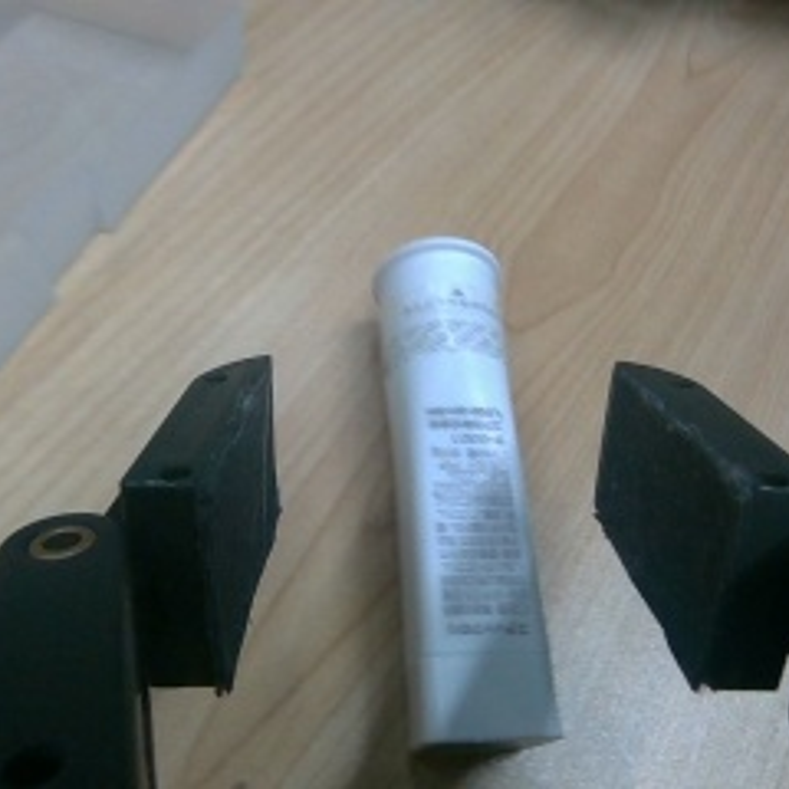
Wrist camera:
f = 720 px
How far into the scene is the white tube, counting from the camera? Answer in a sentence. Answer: Relative to the camera, the white tube sits at a depth of 10.7cm.
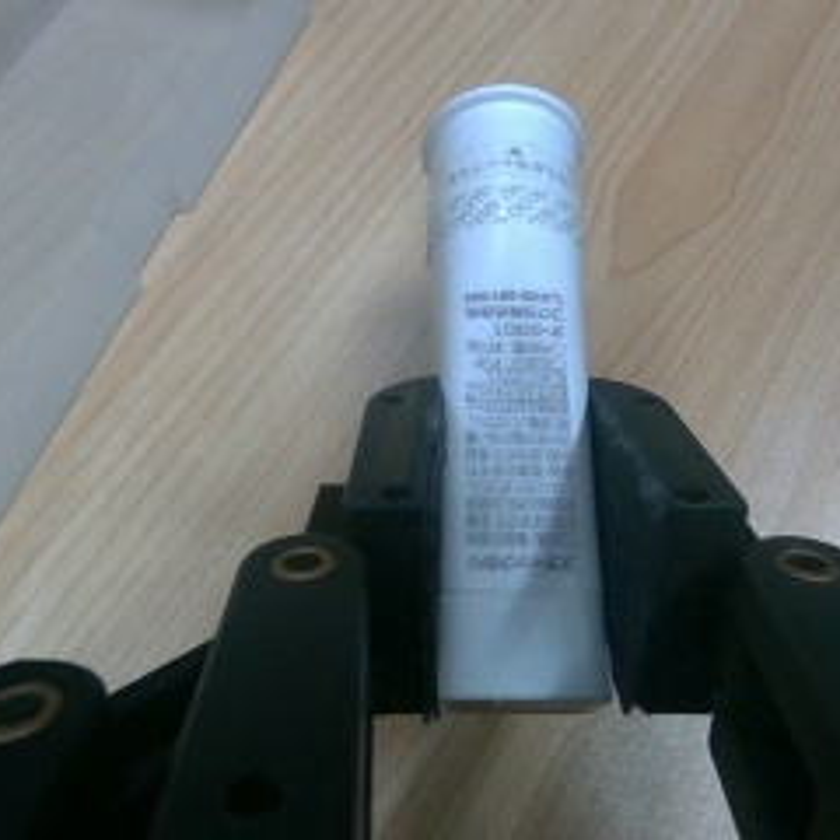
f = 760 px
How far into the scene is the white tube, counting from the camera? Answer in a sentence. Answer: Relative to the camera, the white tube sits at a depth of 8.7cm.
